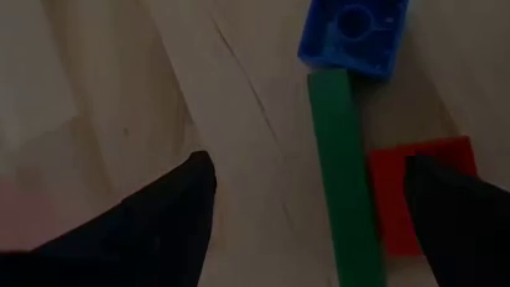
(1) Moving forward 2.3 cm along where it's aimed, does the hand stay short of the green bar at [348, 188]? Return JSON.
Solution: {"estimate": false}
(2) Teleop question: on the wrist feed, do I drive up or down to aim at the green bar at [348, 188]? Return JSON.
Solution: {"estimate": "down"}
(3) how far sideways is the green bar at [348, 188] from the tool tip
Measure in centimetres. Return JSON. Use signs: + is right.
Solution: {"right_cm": 1.1}
